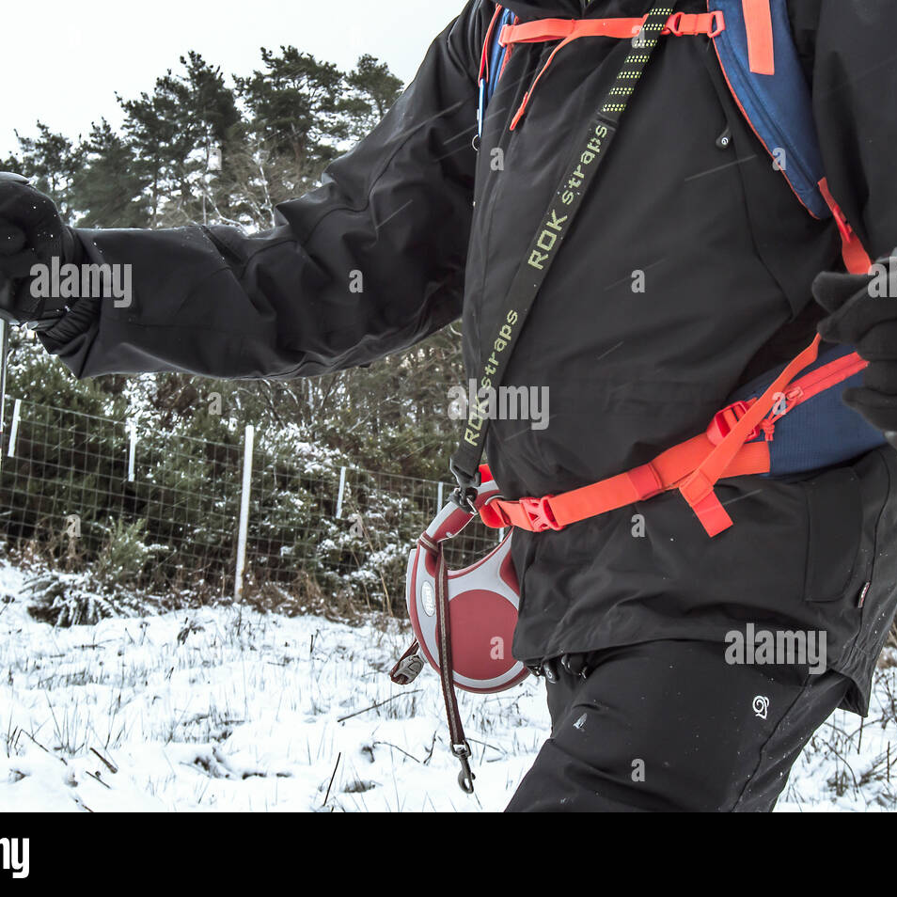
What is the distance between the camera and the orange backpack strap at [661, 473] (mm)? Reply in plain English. The orange backpack strap at [661, 473] sits 1164 mm from the camera.
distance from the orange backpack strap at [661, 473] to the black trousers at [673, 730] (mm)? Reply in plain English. A straight line from the orange backpack strap at [661, 473] to the black trousers at [673, 730] would be 232 mm long.
